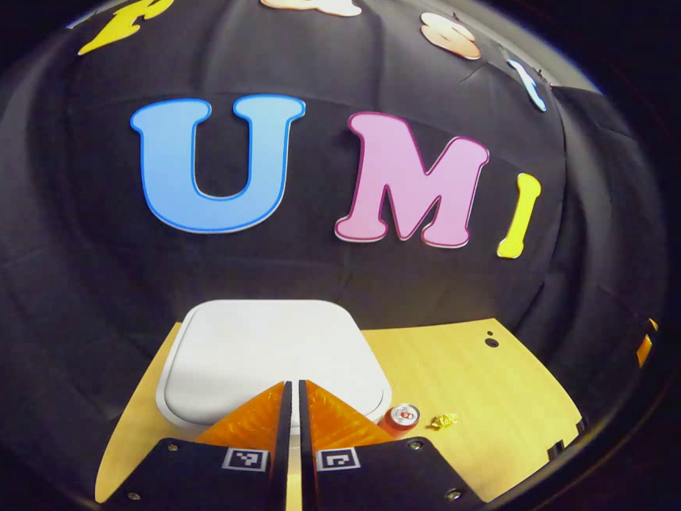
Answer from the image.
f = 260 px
In this picture, how far from the camera is the white desktop bin located at (270,355)? (Unit: cm) Round it. Number only.
20
Measure the straight-line distance from the surface at (96,355) to the red pop can located at (402,417). (Unit: cm) Round it. Number only.
83
From the camera's point of view, which is nearer: the surface at (281,330) or the red pop can located at (402,417)?
surface at (281,330)
please estimate depth for the small crumpled yellow paper located at (442,421)
(Unit: cm) Round it. Number only.
37
Estimate the camera's range to the surface at (180,180). (Unit: cm) Round it. Number only.
38
depth from camera for the surface at (173,126)
(Unit: cm) Round it. Number only.
33
The surface at (96,355) is how far from the camera? (Unit: cm) Round it. Number only.
41
